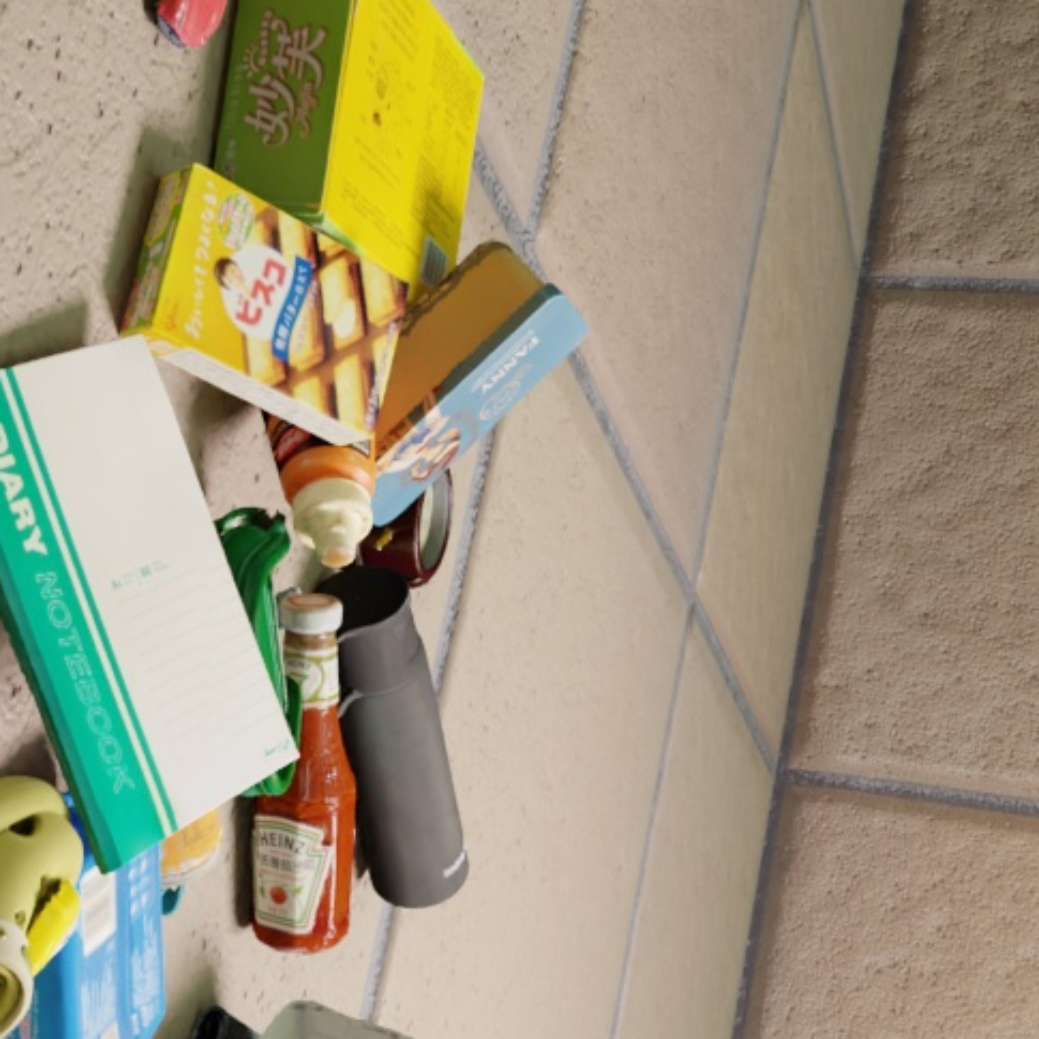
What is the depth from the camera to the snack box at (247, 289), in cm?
95.6
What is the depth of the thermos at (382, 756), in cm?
123.3
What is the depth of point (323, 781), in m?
1.083
